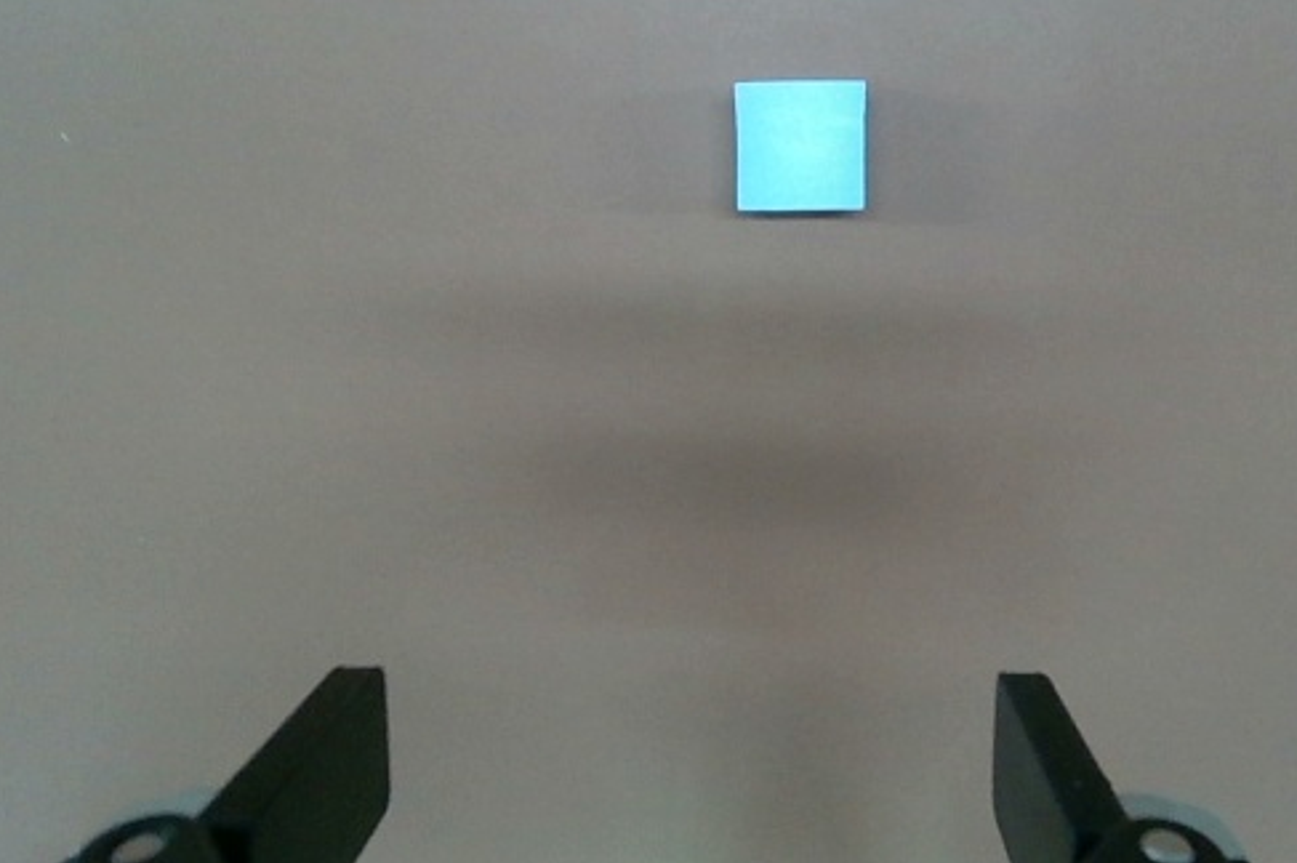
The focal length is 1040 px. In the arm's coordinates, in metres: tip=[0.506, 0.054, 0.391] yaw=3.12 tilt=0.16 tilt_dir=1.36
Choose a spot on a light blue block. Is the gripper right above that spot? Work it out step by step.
Light blue block: at (800, 123)
Going straight down, the gripper lands at: (763, 233)
Offset right in the image ≈ 0.020 m
Offset up in the image ≈ 0.061 m
Image right, in the arm's axes = (cos(yaw), sin(yaw)) = (cos(3.12), sin(3.12)) = (-1.000, 0.022)
Image up, in the arm's axes = (-sin(yaw), cos(yaw)) = (-0.022, -1.000)
Move = offset right · image right + offset up · image up = 0.020 · (-1.000, 0.022) + 0.061 · (-0.022, -1.000) = (-0.021, -0.061) m
Goal = tip + move = (0.506, 0.054) + (-0.021, -0.061) = (0.485, -0.007) m
Distance to move = √((-0.021)² + (-0.061)²) = 0.065 m
Lined up (within 0.02 m)? 0.065 ≥ 0.02, so no
